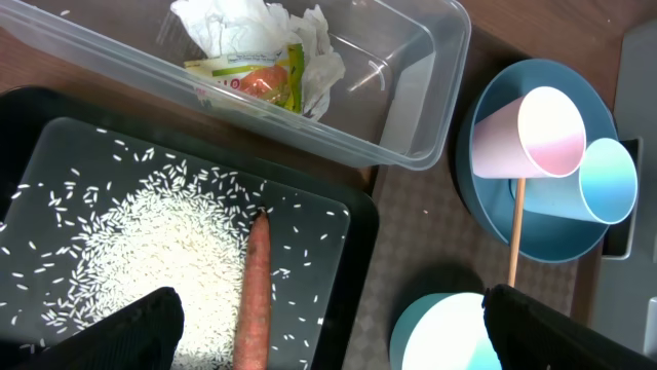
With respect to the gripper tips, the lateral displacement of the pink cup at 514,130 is 15 cm right.
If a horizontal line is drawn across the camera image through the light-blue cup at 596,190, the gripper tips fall below it.
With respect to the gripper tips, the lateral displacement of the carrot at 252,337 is 6 cm left.
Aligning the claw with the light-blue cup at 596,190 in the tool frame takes 26 cm right and 7 cm down.
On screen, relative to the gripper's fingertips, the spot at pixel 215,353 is lower.
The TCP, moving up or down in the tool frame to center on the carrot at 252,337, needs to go 14 cm down.
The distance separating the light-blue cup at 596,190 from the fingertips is 34 cm.
